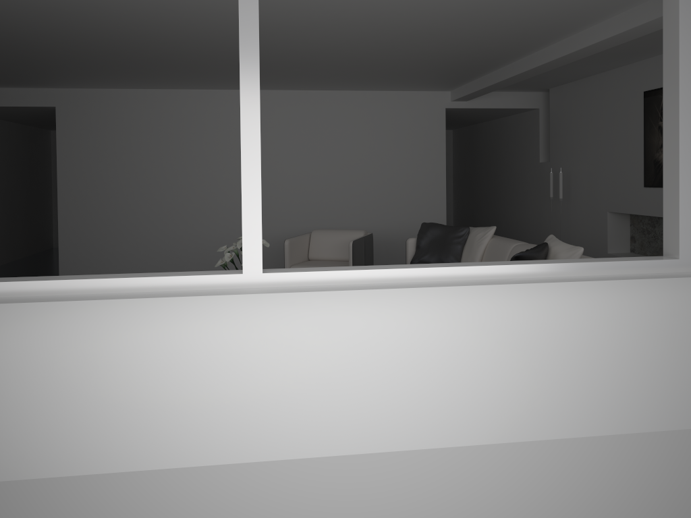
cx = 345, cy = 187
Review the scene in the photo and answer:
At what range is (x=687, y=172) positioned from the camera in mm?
2686

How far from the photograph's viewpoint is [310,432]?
279 centimetres

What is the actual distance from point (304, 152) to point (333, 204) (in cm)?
81

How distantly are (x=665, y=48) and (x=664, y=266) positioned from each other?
1006 millimetres

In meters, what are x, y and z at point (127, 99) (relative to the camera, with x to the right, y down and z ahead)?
(-2.86, -1.16, 7.80)

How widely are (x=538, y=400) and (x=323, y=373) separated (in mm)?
1083

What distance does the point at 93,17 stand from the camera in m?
4.32

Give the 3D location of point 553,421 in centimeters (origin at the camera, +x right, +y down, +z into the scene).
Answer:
(103, 117, 296)

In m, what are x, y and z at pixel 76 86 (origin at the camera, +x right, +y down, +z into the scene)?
(-3.42, -1.29, 7.56)

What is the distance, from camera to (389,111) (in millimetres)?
8277

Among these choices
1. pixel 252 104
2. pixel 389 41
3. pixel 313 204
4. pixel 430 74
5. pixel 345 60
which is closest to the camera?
pixel 252 104

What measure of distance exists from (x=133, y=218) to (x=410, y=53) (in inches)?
172

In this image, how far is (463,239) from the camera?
6005 millimetres

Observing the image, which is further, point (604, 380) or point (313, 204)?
point (313, 204)

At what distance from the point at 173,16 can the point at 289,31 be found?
0.93 m

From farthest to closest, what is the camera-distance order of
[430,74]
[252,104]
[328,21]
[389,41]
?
[430,74] → [389,41] → [328,21] → [252,104]

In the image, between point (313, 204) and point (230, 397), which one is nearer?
point (230, 397)

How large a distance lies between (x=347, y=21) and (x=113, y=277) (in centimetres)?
285

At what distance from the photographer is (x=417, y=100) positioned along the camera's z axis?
833cm

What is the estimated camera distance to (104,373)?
266 centimetres

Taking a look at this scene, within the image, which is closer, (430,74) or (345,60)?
(345,60)

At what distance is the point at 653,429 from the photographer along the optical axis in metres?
3.03

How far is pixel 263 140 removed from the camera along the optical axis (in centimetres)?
805
